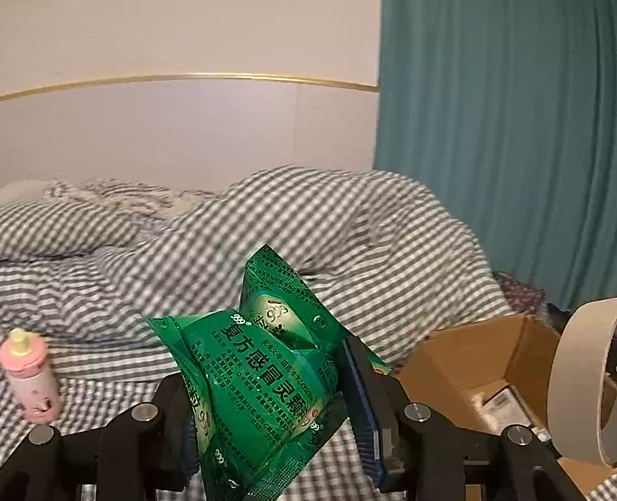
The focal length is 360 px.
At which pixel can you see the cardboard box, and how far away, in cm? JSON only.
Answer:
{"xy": [472, 363], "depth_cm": 53.8}

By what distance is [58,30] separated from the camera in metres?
0.95

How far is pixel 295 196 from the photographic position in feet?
1.86

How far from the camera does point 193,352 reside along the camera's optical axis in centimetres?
9.5

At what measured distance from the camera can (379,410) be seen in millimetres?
79

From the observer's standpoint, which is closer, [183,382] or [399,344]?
[183,382]

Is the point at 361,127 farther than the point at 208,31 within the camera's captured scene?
Yes

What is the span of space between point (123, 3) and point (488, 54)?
64.75 inches

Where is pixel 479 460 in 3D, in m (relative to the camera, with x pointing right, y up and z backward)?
(0.041, -0.048, -0.065)

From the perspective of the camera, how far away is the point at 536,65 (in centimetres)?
146.3

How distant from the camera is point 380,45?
1271 mm

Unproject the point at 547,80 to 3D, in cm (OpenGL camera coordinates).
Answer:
(137.1, 95.2, -150.6)

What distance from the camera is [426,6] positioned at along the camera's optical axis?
49.40 inches

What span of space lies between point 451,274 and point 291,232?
1.098 feet

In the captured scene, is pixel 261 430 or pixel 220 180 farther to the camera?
pixel 220 180

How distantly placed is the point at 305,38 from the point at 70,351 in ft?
4.20

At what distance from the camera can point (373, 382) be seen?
8.9 cm

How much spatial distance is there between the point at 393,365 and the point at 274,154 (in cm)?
97.6
